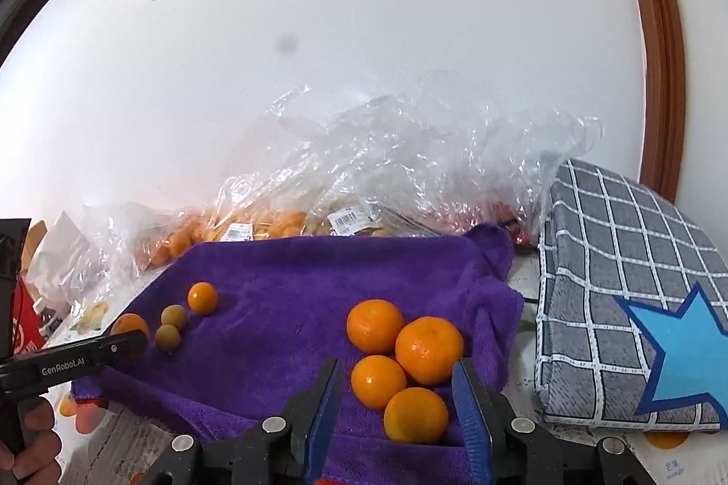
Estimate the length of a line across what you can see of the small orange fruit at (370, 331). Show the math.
Real span ~ 3.8 cm
Edges: (362, 351), (384, 300)
Span in pixels = sqrt((384 - 362)**2 + (351 - 300)**2) = 56 px
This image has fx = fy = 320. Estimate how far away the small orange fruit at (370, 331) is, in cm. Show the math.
Depth = focal length * real span / span in pixels = 320 * 3.8 / 56 = 21.7 cm
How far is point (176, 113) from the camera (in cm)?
37.3
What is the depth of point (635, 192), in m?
0.282
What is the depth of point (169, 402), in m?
0.143
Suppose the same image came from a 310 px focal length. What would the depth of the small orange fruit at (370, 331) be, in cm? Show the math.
Depth = focal length * real span / span in pixels = 310 * 3.8 / 56 = 21.0 cm
